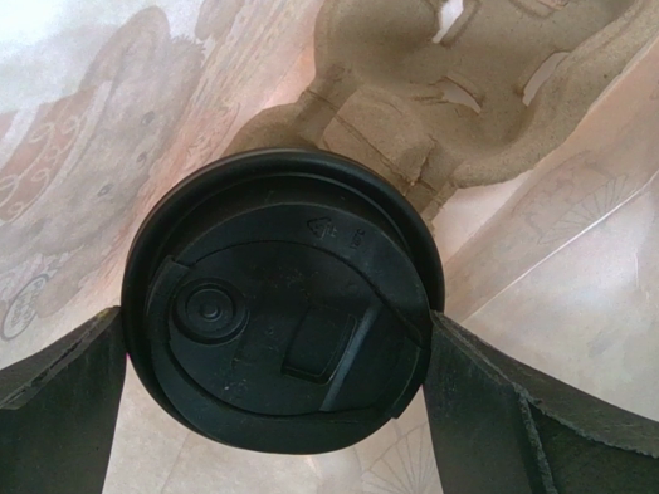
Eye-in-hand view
Which is farther out, point (399,247) or point (533,8)?
point (533,8)
Which lies at the greater depth: point (596,445) or point (272,439)?
point (272,439)
Please determine how far apart point (525,33) and point (307,363) are. Report lengths in m.
0.132
Say which is nearer to the lens: point (307,363) or point (525,33).
point (307,363)
